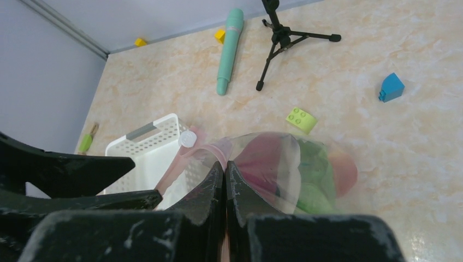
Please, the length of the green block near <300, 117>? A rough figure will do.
5 centimeters
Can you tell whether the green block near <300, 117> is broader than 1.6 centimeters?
yes
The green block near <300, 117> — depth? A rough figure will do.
45 centimeters
